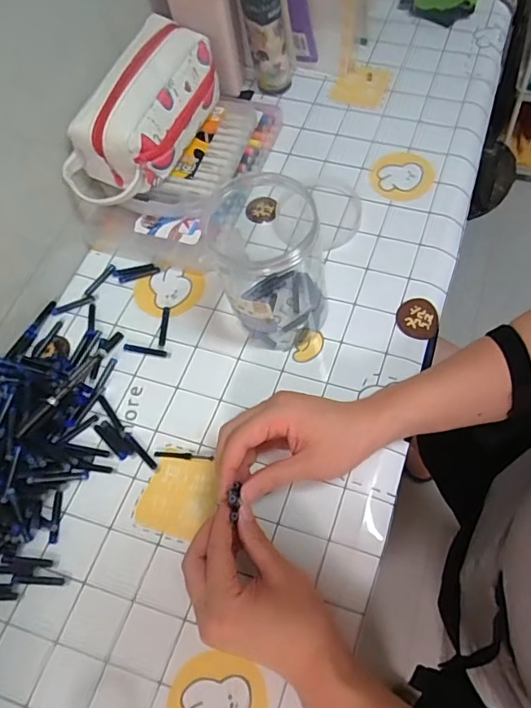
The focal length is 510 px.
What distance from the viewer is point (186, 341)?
566mm

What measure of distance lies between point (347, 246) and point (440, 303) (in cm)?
12.8

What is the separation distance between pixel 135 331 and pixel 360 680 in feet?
1.320

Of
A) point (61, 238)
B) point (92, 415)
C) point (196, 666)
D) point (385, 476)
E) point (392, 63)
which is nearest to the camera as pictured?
point (196, 666)

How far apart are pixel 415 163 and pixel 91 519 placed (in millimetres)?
554

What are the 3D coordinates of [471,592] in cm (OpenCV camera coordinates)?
(20.3, 23.4, 46.3)

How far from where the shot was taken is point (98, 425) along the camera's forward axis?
53.3 centimetres

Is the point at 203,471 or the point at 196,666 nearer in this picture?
the point at 196,666

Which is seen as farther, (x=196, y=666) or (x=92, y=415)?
(x=92, y=415)

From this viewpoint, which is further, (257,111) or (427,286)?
(257,111)

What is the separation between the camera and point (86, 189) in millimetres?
618

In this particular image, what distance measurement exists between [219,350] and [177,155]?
229mm

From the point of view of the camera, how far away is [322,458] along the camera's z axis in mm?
415

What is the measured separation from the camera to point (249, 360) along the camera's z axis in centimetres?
54.3

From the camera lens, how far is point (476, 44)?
730mm

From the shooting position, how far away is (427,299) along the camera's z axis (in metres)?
0.546

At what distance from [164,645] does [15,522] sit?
0.581 ft

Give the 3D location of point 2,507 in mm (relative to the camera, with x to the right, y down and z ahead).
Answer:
(-233, 141, 497)

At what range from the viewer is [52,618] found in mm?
460

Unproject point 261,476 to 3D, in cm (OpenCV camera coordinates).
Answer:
(0.0, 10.4, 42.8)

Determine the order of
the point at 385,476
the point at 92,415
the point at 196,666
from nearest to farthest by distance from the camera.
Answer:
the point at 196,666 < the point at 385,476 < the point at 92,415

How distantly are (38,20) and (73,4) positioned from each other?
6.0 cm

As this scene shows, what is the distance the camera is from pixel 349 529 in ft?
1.466
